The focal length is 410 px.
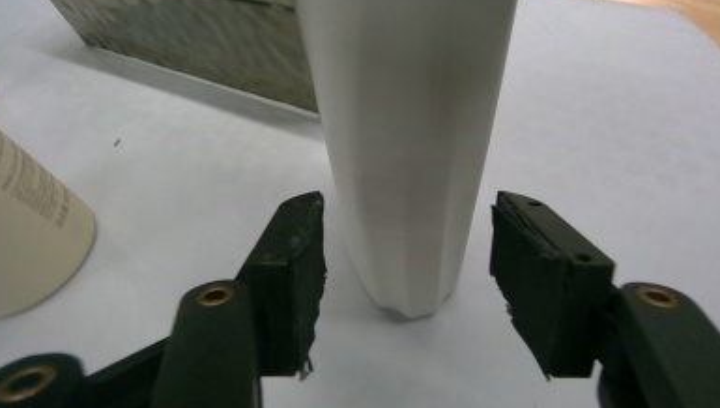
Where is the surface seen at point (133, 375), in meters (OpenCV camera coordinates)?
(-0.035, 0.026, 0.063)

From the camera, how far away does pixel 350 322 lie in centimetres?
19.7

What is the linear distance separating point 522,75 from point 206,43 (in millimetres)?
215

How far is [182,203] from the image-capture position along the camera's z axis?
249 mm

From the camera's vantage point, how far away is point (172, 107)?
297 mm

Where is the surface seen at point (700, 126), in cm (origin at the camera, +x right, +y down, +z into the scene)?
(20.7, -4.7, 23.8)

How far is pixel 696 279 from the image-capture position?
19.0cm

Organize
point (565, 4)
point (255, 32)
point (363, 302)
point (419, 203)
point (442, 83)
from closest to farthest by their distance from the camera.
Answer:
point (442, 83) < point (419, 203) < point (363, 302) < point (255, 32) < point (565, 4)

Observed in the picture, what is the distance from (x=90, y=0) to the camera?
11.57 inches

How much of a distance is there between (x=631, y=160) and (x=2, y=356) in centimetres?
35.2

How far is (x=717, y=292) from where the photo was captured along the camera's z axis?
0.185 meters

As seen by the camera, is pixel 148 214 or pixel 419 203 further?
pixel 148 214

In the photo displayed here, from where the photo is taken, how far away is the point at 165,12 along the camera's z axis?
261 millimetres

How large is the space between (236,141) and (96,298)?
0.396 feet

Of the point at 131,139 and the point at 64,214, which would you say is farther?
the point at 131,139

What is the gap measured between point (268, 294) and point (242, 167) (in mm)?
198

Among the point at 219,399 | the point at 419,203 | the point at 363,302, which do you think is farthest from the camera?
the point at 363,302

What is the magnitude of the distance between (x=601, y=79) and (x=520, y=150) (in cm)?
8.8

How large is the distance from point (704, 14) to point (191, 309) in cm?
44.1

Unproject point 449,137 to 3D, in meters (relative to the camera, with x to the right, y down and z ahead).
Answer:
(0.025, -0.018, 0.112)

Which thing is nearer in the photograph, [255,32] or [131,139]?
[255,32]

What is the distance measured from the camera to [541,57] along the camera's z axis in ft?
0.939

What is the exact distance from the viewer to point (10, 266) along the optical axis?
0.199 meters
